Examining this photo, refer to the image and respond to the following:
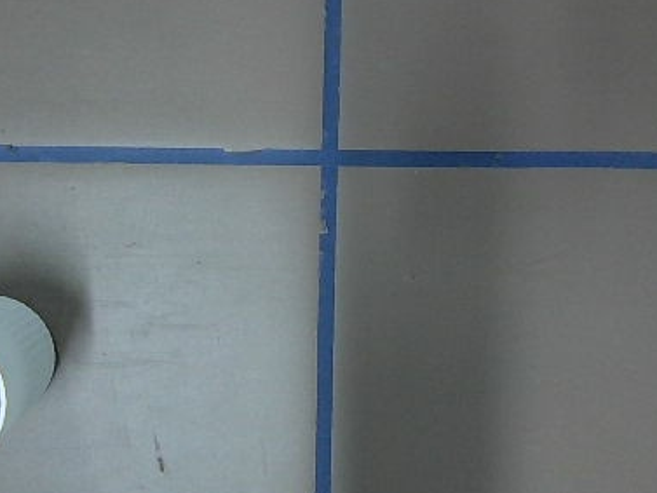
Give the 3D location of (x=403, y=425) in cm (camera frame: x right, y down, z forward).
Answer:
(4.7, 11.2, 50.7)

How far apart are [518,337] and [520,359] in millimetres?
14

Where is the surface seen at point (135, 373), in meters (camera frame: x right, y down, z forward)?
(-0.120, 0.079, 0.496)

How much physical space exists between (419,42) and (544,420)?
0.803 feet

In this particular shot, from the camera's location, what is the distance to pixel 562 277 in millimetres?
500

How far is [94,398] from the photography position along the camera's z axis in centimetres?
49.7

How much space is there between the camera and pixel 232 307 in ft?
1.620

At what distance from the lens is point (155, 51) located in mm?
475

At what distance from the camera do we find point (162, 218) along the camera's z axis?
0.486 metres

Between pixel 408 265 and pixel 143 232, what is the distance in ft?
0.533

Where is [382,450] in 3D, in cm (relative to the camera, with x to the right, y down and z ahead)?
(3.4, 12.8, 50.8)

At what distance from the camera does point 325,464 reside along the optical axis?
50.8cm

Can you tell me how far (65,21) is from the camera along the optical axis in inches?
18.53

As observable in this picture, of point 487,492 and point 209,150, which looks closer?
point 209,150

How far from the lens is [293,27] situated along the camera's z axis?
0.477m

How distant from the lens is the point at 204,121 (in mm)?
481

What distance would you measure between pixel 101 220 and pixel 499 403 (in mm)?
269

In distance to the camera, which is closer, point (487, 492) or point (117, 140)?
point (117, 140)

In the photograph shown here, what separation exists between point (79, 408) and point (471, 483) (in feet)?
0.819

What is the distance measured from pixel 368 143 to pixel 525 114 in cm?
9.5
